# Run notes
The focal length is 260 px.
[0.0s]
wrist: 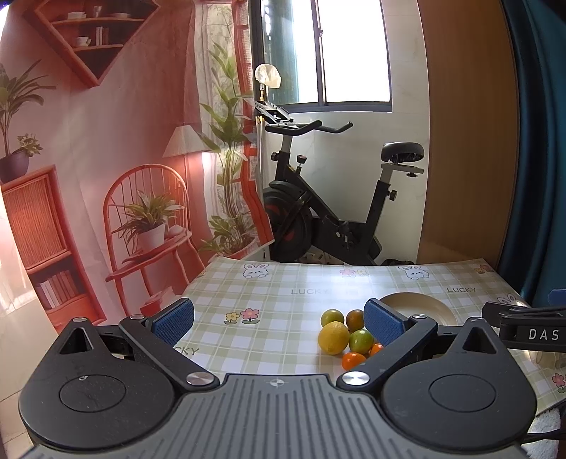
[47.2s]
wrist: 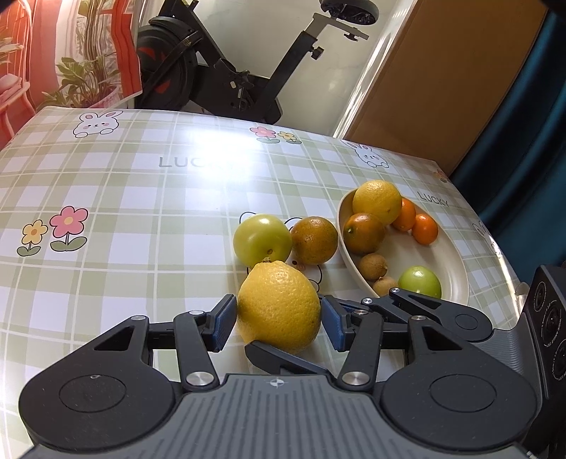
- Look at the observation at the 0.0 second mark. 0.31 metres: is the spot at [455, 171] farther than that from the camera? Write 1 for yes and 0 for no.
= 1
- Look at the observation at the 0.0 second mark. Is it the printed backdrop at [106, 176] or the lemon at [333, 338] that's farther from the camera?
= printed backdrop
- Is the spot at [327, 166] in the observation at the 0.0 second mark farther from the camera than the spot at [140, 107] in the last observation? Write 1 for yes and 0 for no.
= 1
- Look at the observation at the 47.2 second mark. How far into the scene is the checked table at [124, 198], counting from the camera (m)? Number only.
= 0.222
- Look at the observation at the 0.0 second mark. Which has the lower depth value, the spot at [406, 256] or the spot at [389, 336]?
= spot at [389, 336]
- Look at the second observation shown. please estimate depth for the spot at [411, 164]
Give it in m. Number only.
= 0.503
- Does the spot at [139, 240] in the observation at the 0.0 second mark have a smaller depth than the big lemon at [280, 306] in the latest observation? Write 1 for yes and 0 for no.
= 0
